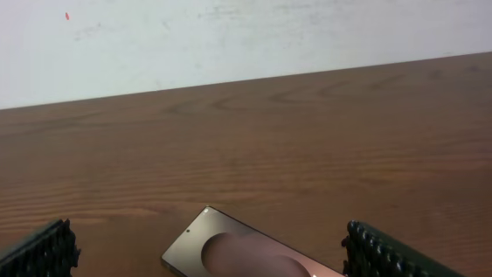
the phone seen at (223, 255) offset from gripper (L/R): 0.008 m to the right.
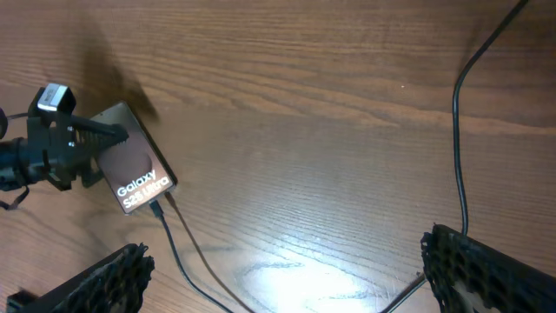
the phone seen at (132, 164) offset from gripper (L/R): 0.204 m to the left.
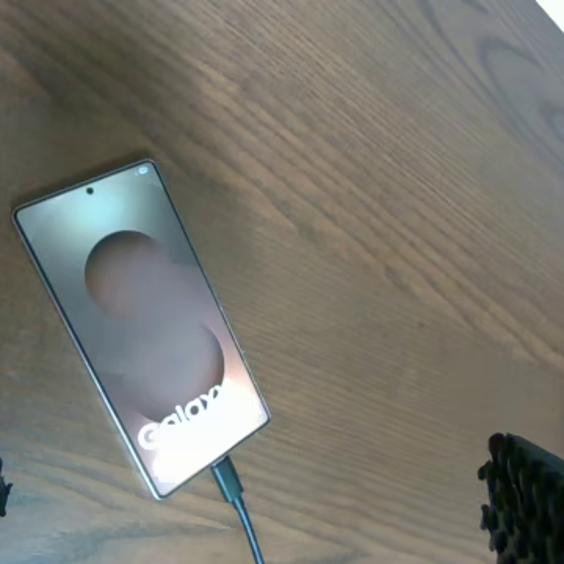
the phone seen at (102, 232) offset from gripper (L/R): 0.074 m to the left.
